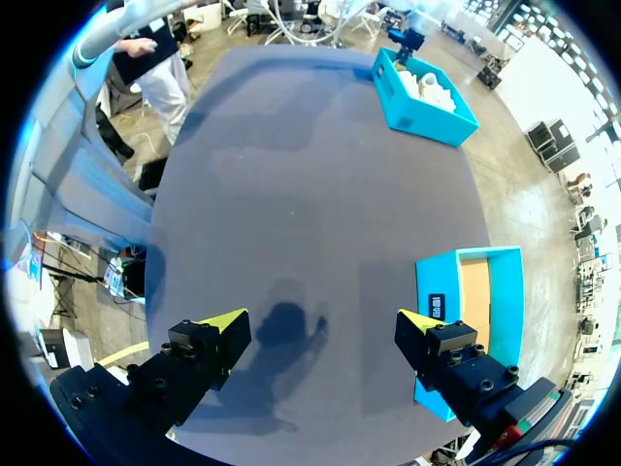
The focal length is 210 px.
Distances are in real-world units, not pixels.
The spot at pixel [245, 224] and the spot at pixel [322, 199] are 17.6 centimetres apart.
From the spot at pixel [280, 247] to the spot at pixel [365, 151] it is 33.0 centimetres.
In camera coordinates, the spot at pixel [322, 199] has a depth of 44.8 centimetres.
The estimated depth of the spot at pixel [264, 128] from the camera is 47.4 centimetres.
